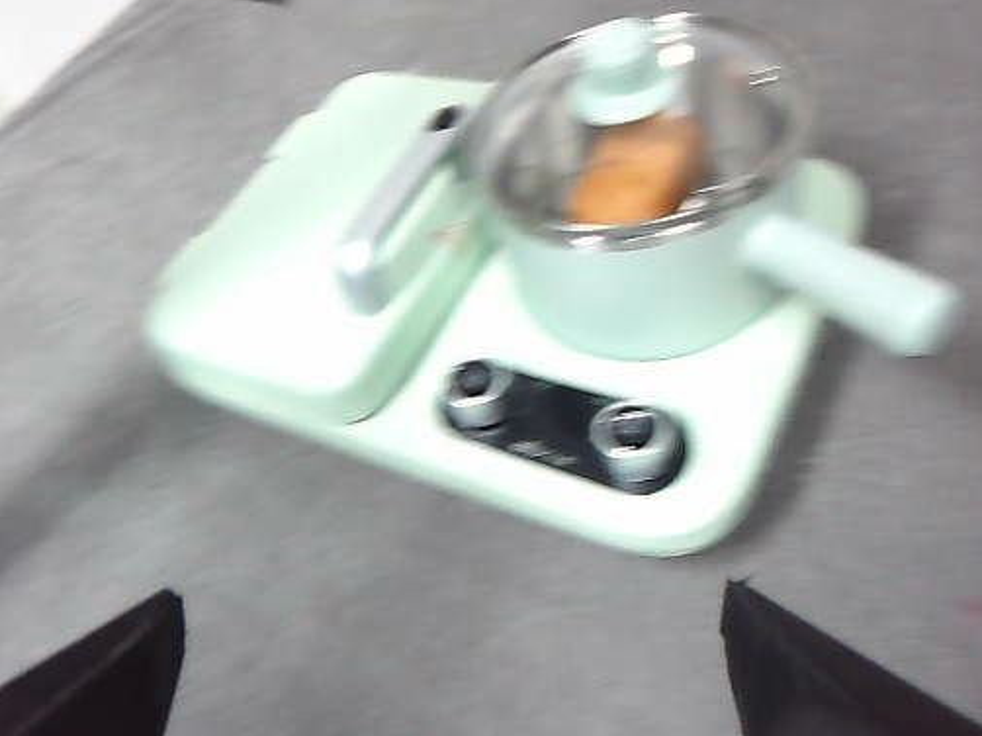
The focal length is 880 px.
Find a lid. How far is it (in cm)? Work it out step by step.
Position in the image: (720, 92)
Edges: (476, 177), (802, 80)
Size in pixels = √((802 − 476)² + (177 − 80)²) = 340 px
Physical size ≈ 15.4 cm
Depth = focal length × physical size ÷ size in pixels = 880 × 15.4 ÷ 340 = 39.9 cm
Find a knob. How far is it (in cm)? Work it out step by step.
Position in the image: (638, 441)
Edges: (616, 403), (661, 482)
Size in pixels = √((661 − 616)² + (482 − 403)²) = 91 px
Physical size ≈ 4.2 cm
Depth = focal length × physical size ÷ size in pixels = 880 × 4.2 ÷ 91 = 40.6 cm
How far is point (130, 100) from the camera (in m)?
0.868
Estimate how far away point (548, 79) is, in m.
0.448
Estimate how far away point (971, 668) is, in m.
0.372
